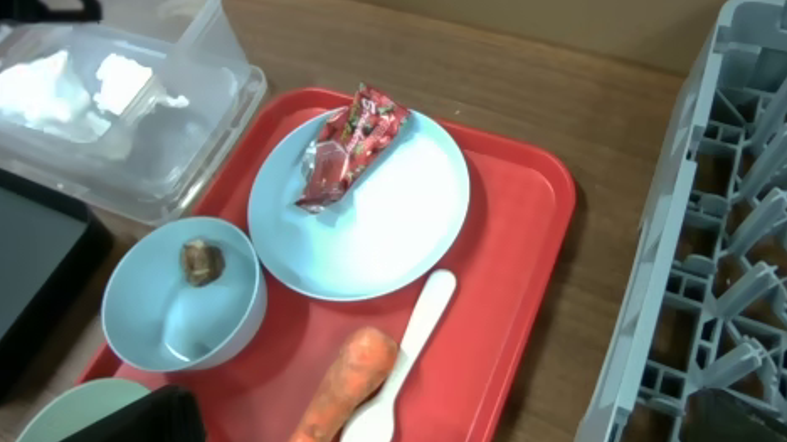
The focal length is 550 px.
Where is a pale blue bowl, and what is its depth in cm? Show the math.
Pixel: (180, 326)
Endpoints: (105, 294), (266, 294)
Span in the image = 266 − 105 = 161 px
Physical span ≈ 12.2 cm
Depth = focal length × physical span ÷ span in the image = 550 × 12.2 ÷ 161 = 41.7 cm
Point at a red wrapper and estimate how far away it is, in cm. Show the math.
Pixel: (359, 131)
Endpoints: (299, 197), (387, 98)
Span in the image = √((387 − 299)² + (197 − 98)²) = 132 px
Physical span ≈ 11.5 cm
Depth = focal length × physical span ÷ span in the image = 550 × 11.5 ÷ 132 = 47.9 cm
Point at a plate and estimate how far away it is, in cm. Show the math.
Pixel: (348, 254)
Endpoints: (249, 206), (468, 206)
Span in the image = 468 − 249 = 219 px
Physical span ≈ 18.1 cm
Depth = focal length × physical span ÷ span in the image = 550 × 18.1 ÷ 219 = 45.5 cm
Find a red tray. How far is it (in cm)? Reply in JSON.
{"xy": [254, 392], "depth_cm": 39.9}
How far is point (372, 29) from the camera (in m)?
0.568
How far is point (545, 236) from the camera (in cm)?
42.9
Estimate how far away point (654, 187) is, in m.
0.418
